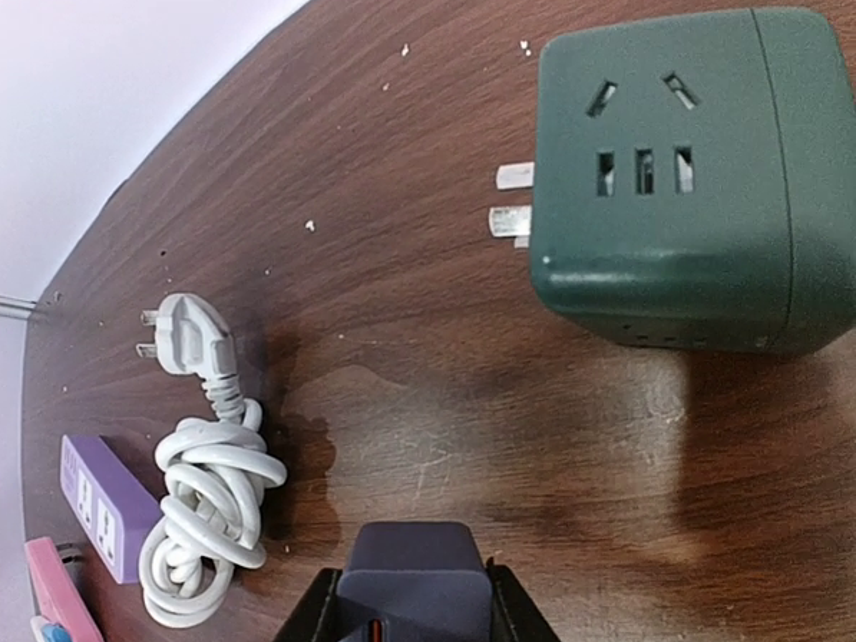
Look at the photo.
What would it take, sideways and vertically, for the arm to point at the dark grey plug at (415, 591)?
Right: 0.0 inches and up: 0.6 inches
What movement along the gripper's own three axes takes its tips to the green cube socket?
Right: 1.6 inches, up: 3.1 inches and back: 0.0 inches
